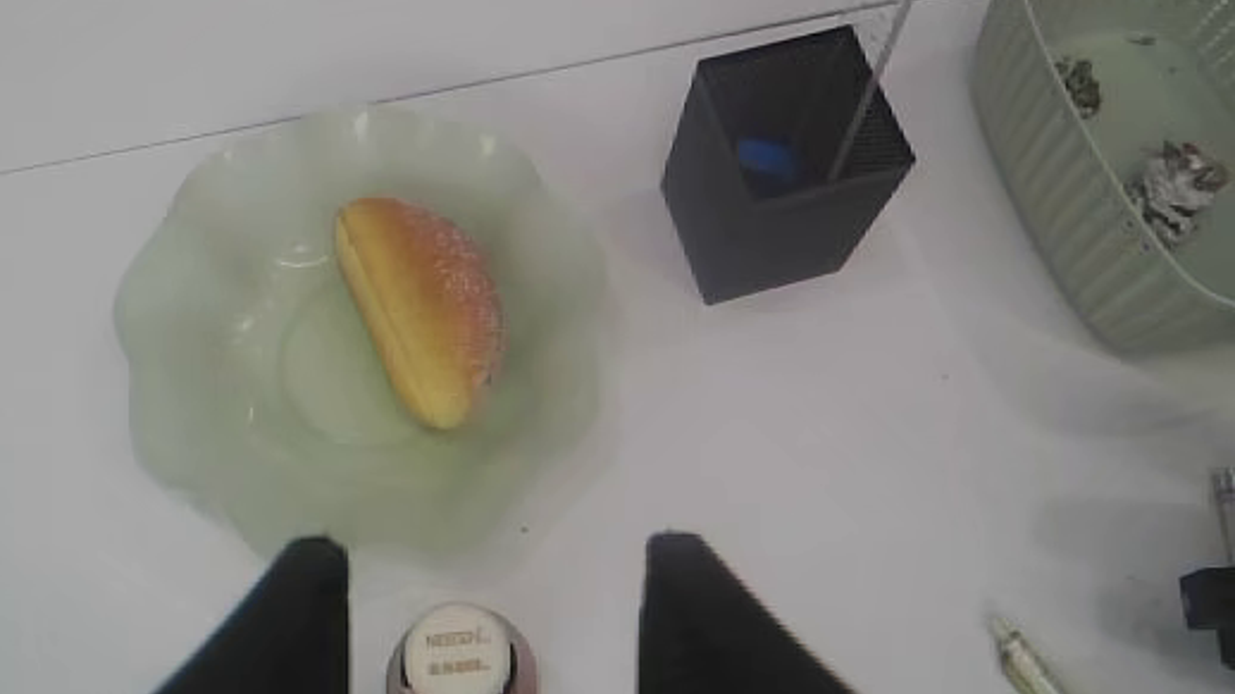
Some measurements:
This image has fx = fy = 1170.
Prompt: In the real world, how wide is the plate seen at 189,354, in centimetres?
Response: It's about 21.0cm across.

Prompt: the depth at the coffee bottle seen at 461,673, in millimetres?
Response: Estimated at 349mm.

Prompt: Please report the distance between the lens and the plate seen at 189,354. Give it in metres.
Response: Roughly 0.527m from the viewpoint.

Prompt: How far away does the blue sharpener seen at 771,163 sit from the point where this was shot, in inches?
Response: Around 21.7in.

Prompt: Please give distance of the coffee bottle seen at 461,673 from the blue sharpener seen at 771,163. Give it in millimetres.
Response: I get 305mm.

